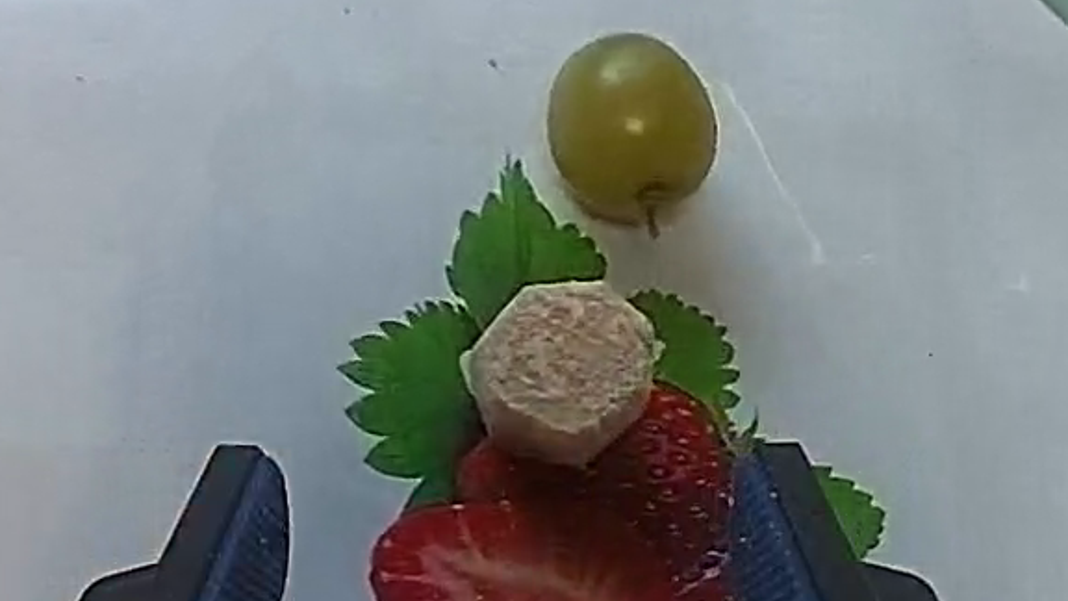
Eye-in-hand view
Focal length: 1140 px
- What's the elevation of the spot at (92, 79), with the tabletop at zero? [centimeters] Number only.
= 0.0
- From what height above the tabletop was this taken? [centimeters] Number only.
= 15.4
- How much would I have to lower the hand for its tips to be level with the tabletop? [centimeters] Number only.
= 2.6
